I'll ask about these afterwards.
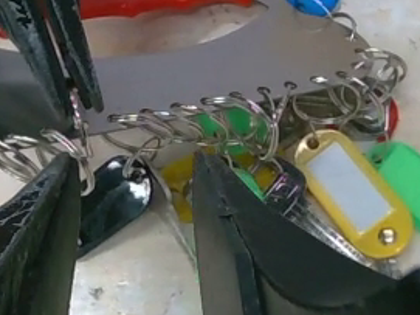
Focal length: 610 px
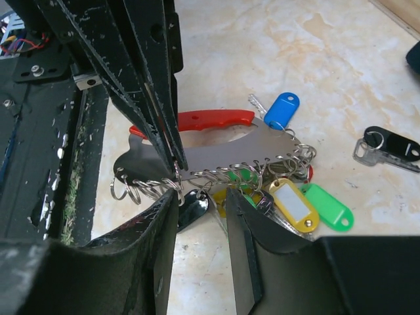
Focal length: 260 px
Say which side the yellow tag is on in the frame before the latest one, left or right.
right

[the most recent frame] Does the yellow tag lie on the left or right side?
right

